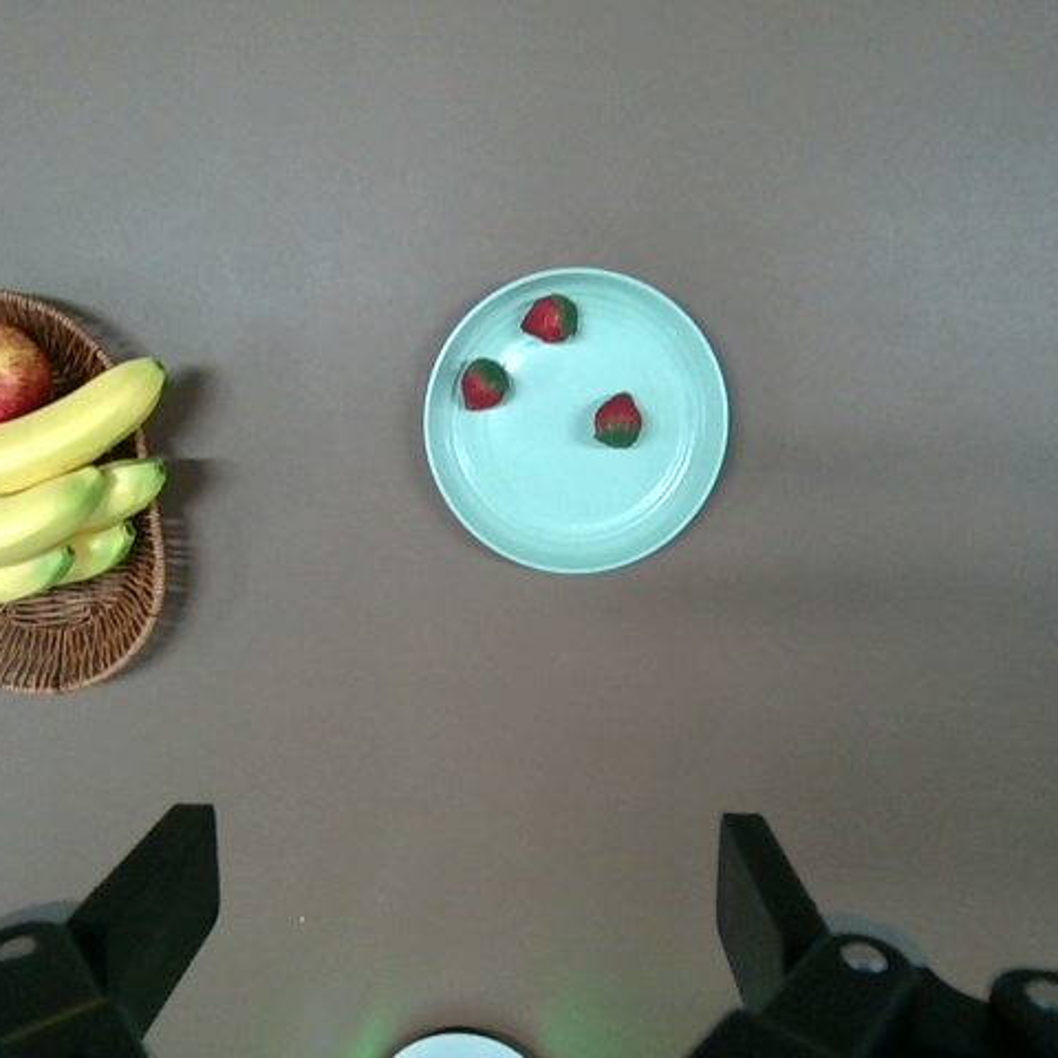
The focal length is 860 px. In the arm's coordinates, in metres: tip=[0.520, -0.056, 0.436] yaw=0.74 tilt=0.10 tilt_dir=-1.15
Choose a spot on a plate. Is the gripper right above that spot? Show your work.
Plate: pixel (556, 501)
Going straight down, the gripper lands at: (527, 514)
Error right in the image: about 0.020 m
Error up in the image: about 0.009 m
Image right, in the arm's axes = (cos(yaw), sin(yaw)) = (cos(0.74), sin(0.74)) = (0.738, 0.674)
Image up, in the arm's axes = (-sin(yaw), cos(yaw)) = (-0.674, 0.738)
Move = error right * image right + error up * image up = 0.020 * (0.738, 0.674) + 0.009 * (-0.674, 0.738) = (0.009, 0.020) m
Target = tip + move = (0.520, -0.056) + (0.009, 0.020) = (0.529, -0.036) m
Length of the move = sqrt(0.009^2 + 0.020^2) = 0.022 m
Lined up (within 0.02 m)? 0.022 >= 0.02, so no
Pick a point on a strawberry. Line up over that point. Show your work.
Strawberry: pixel (552, 318)
Going straight down, the gripper lands at: (527, 514)
Error right in the image: about 0.019 m
Error up in the image: about 0.129 m
Image right, in the arm's axes = (cos(yaw), sin(yaw)) = (cos(0.74), sin(0.74)) = (0.738, 0.674)
Image up, in the arm's axes = (-sin(yaw), cos(yaw)) = (-0.674, 0.738)
Move = error right * image right + error up * image up = 0.019 * (0.738, 0.674) + 0.129 * (-0.674, 0.738) = (-0.073, 0.108) m
Target = tip + move = (0.520, -0.056) + (-0.073, 0.108) = (0.447, 0.052) m
Length of the move = sqrt((-0.073)^2 + 0.108^2) = 0.130 m
Lined up already (within 0.02 m)? 0.130 >= 0.02, so no
